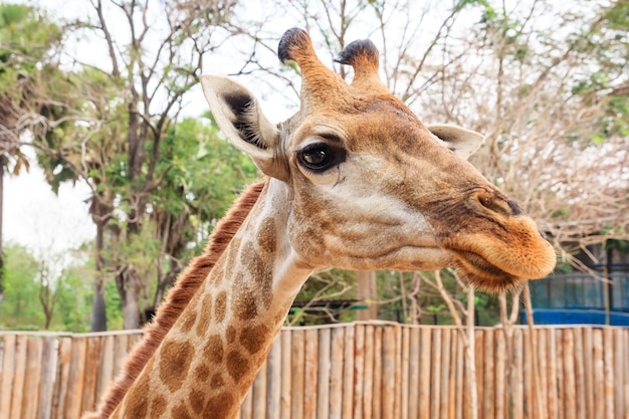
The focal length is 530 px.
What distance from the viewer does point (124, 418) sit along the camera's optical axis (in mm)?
2307

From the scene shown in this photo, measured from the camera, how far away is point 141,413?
7.50ft

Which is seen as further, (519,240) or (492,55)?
(492,55)

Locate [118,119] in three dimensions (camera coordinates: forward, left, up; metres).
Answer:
(14.32, 5.26, 2.42)

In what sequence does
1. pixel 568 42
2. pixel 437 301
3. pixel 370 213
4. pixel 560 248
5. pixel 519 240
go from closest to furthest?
pixel 519 240
pixel 370 213
pixel 560 248
pixel 568 42
pixel 437 301

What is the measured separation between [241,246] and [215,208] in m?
12.0

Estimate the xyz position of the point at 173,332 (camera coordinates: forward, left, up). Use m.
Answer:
(2.38, 0.63, -0.55)

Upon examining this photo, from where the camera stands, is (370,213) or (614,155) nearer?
(370,213)

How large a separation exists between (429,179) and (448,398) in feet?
21.5

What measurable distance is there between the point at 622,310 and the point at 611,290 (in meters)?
0.71

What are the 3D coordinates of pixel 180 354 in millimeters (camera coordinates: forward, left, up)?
(2303, 578, -623)

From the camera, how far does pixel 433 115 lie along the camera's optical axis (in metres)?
8.62

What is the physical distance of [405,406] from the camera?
23.9 feet

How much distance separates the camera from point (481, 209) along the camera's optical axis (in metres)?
1.65

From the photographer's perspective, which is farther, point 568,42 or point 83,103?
point 83,103

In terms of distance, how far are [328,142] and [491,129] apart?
6343 millimetres

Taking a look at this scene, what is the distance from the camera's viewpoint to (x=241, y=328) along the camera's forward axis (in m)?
2.23

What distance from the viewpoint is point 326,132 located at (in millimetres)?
1991

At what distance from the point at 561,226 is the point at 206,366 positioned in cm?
800

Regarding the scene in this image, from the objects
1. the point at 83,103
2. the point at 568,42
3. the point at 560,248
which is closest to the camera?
the point at 560,248

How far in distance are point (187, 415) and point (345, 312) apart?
13379mm

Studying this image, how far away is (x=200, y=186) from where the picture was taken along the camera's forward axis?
13.8m

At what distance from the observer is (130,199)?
13852mm
